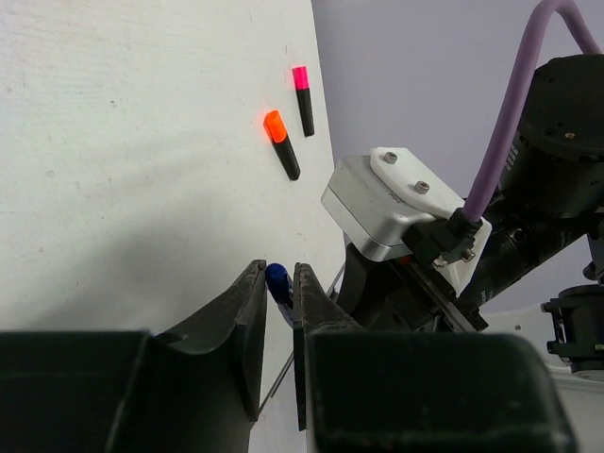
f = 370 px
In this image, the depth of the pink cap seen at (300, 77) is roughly 567 millimetres.
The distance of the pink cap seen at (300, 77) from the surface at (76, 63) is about 391 millimetres.
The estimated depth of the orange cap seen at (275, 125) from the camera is 471 millimetres.
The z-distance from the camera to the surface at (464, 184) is 728 millimetres.
